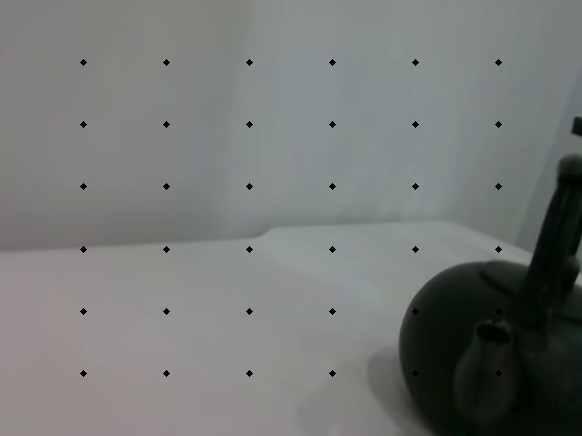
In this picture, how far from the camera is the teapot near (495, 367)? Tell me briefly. 8.9 inches, roughly.
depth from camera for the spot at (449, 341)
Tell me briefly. Roughly 10.9 inches from the viewpoint.
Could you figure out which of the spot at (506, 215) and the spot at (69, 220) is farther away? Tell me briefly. Probably the spot at (506, 215).
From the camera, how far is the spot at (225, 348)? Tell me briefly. 13.3 inches from the camera.
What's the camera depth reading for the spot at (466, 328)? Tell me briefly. 10.7 inches from the camera.
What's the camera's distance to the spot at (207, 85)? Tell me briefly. Maybe 19.6 inches.
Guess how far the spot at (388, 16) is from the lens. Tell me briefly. Around 24.0 inches.
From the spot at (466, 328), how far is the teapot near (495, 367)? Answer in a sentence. I'd say 1.8 inches.
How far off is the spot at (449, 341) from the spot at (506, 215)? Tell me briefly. Approximately 29.5 inches.
